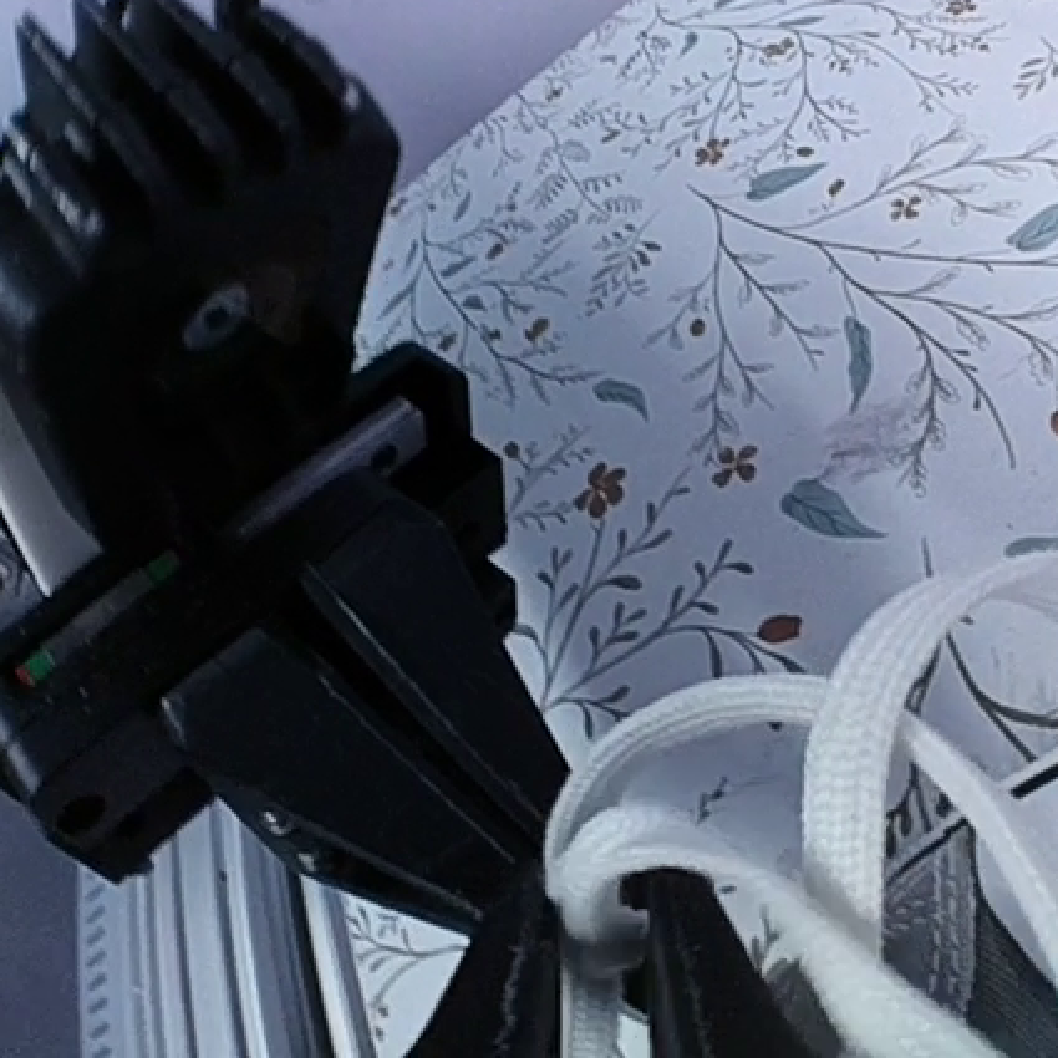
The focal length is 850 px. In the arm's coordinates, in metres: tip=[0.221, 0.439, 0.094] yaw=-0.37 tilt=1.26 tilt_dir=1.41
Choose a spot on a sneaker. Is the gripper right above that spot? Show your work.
Sneaker: at (1021, 922)
Spot straight below the gripper: (602, 890)
Gap right in the image ≈ 0.043 m
Gap up in the image ≈ -0.008 m
Image right, in the arm's axes = (cos(yaw), sin(yaw)) = (cos(-0.37), sin(-0.37)) = (0.932, -0.362)
Image up, in the arm's axes = (-sin(yaw), cos(yaw)) = (0.362, 0.932)
Move = gap right × image right + gap up × image up = 0.043 × (0.932, -0.362) + (-0.008) × (0.362, 0.932) = (0.037, -0.023) m
New position = tip + move = (0.221, 0.439) + (0.037, -0.023) = (0.258, 0.416) m
Length of the move = √(0.037² + (-0.023)²) = 0.044 m
Lined up (within 0.02 m)? 0.044 ≥ 0.02, so no
